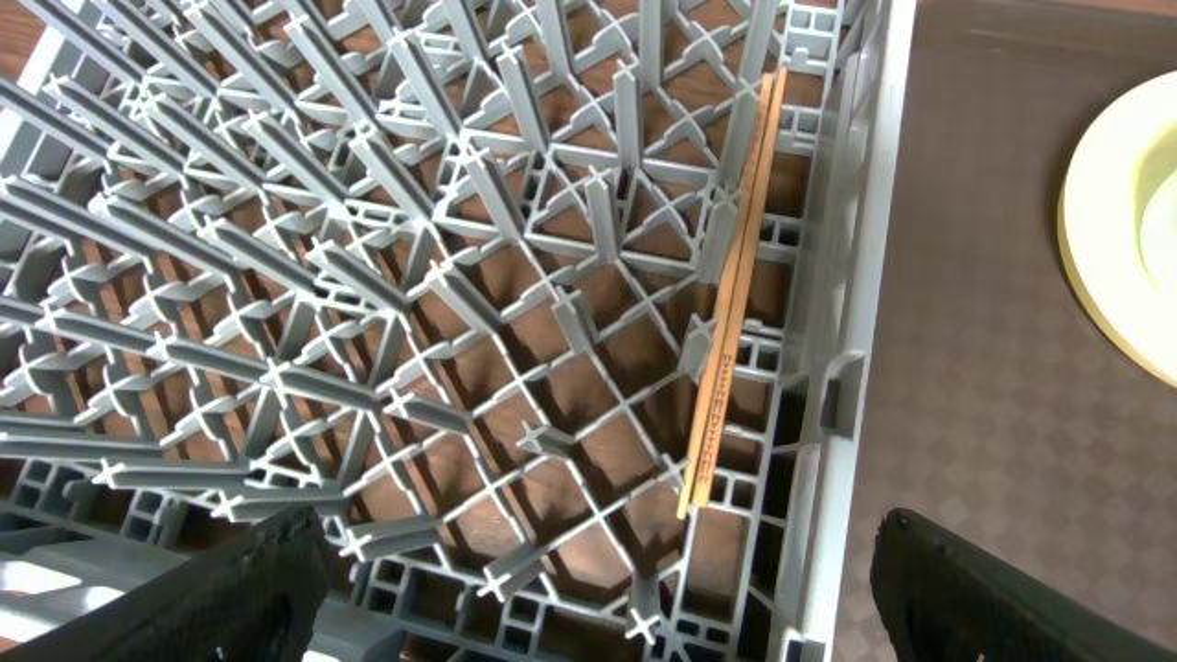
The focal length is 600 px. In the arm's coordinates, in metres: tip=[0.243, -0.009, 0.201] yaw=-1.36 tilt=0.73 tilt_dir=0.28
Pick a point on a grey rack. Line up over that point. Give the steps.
Grey rack: pixel (828, 376)
Where the gripper would land: (617, 512)
Offset right in the picture ≈ 0.083 m
Offset up in the picture ≈ 0.052 m
Picture right, in the arm's axes = (cos(yaw), sin(yaw)) = (cos(-1.36), sin(-1.36)) = (0.209, -0.978)
Picture up, in the arm's axes = (-sin(yaw), cos(yaw)) = (0.978, 0.209)
Move = offset right × picture right + offset up × picture up = 0.083 × (0.209, -0.978) + 0.052 × (0.978, 0.209) = (0.068, -0.070) m
New position = tip + move = (0.243, -0.009) + (0.068, -0.070) = (0.311, -0.079) m
Distance to move = √(0.068² + (-0.070)²) = 0.098 m
Lined up before moving (within 0.02 m)? 0.098 ≥ 0.02, so no
